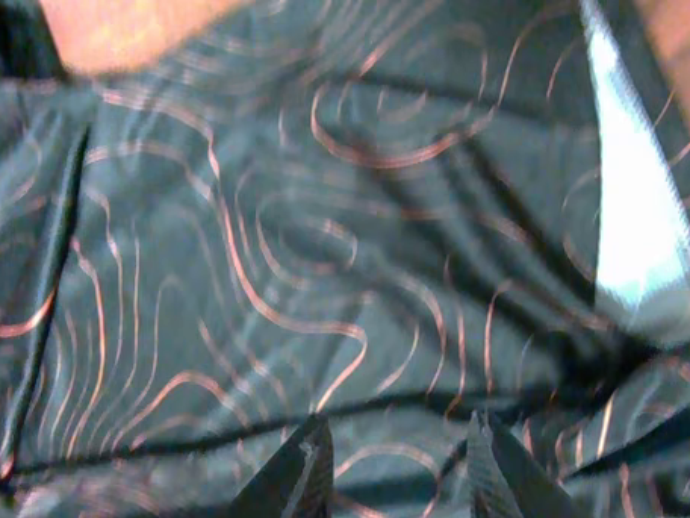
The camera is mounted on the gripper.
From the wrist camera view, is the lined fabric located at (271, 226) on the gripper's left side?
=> Yes.
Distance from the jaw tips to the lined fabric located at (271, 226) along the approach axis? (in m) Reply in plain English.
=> The along-axis distance from the fingertips to the lined fabric located at (271, 226) works out to 0.165 m.
